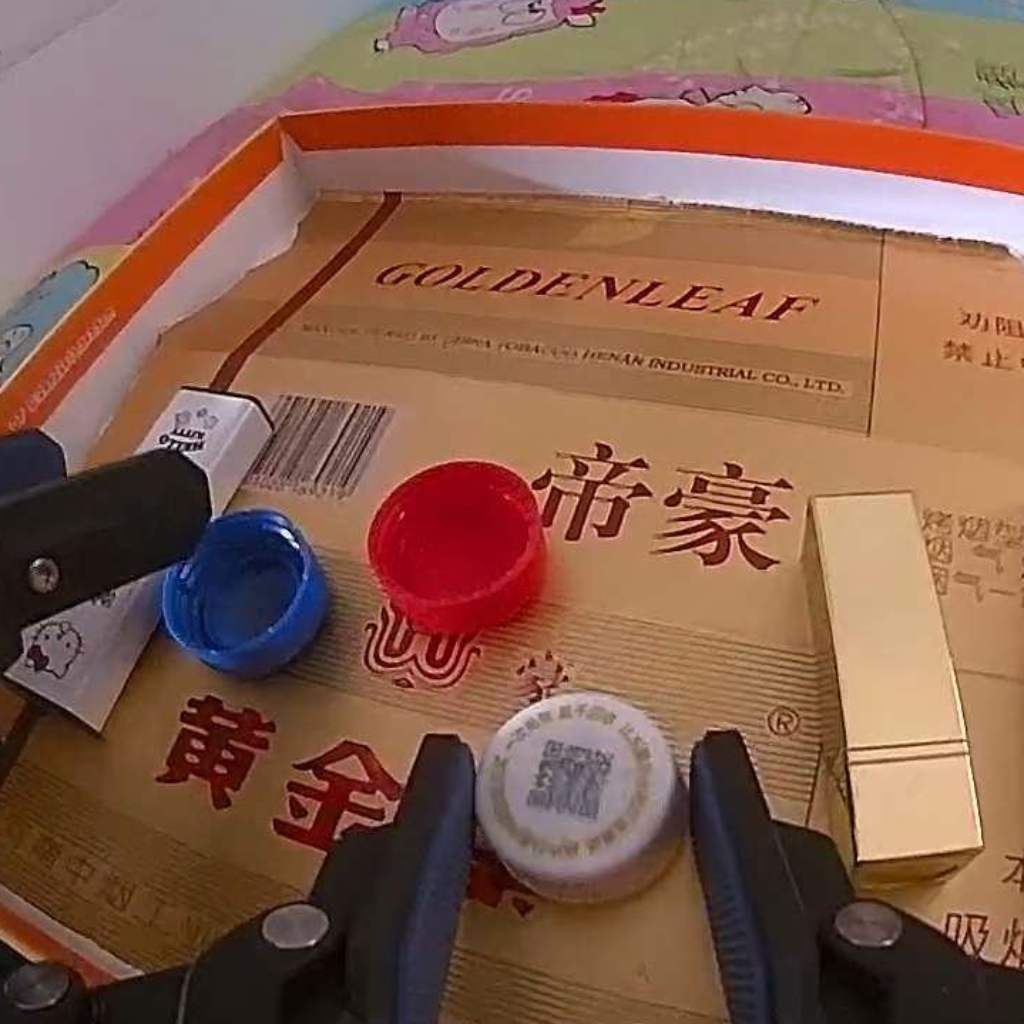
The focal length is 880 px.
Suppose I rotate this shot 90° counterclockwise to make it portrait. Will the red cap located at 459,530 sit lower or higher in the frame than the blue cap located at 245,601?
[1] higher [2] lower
[1] higher
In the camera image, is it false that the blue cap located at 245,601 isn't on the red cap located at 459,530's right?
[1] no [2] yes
[1] no
